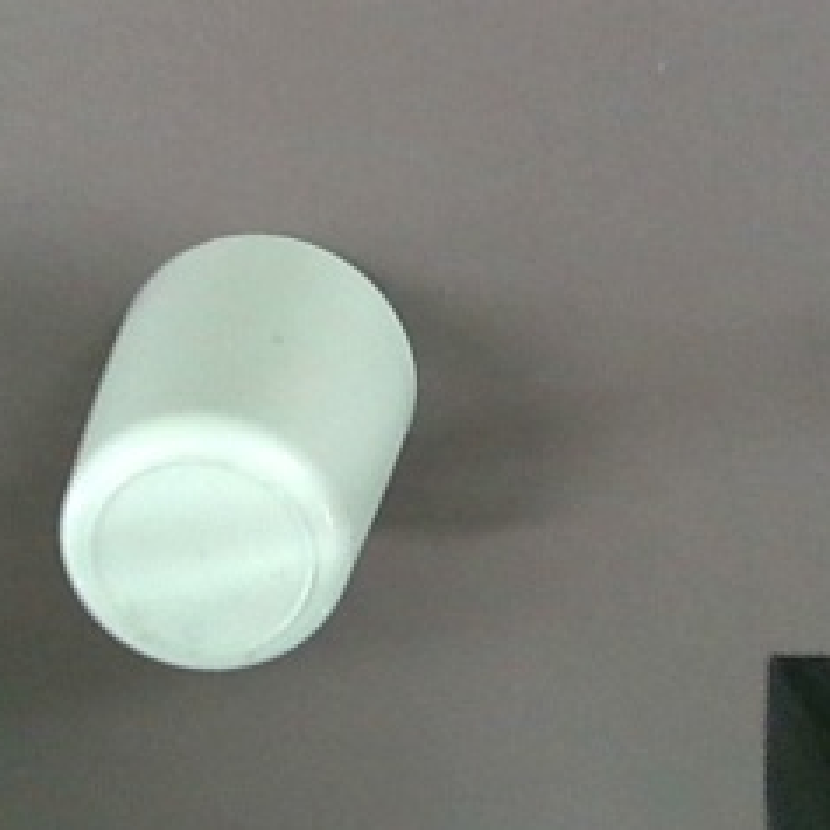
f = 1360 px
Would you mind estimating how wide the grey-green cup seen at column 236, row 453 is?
6.1 cm

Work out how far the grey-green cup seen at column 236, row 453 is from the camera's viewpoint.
24.9 cm

